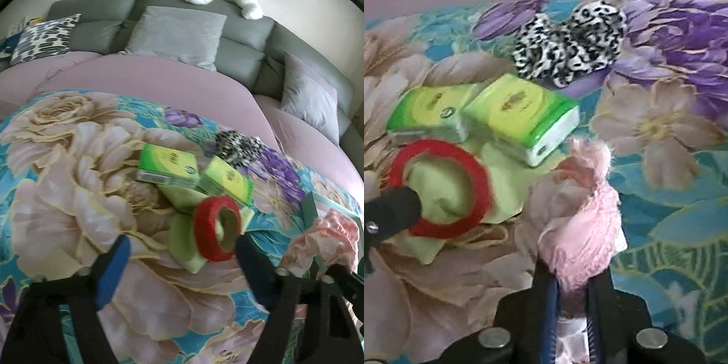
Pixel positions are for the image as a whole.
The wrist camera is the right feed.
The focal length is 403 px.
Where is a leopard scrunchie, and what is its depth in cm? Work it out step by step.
Pixel: (568, 44)
Edges: (513, 60), (625, 34)
Span in pixels = √((625 - 513)² + (60 - 34)²) = 115 px
True span ≈ 8.3 cm
Distance from the camera = focal length · true span / span in pixels = 403 · 8.3 / 115 = 29.1 cm
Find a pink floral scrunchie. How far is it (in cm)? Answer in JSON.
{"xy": [581, 230], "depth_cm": 10.9}
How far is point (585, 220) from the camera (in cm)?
11.0
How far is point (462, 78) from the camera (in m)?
0.33
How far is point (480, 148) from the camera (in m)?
0.26
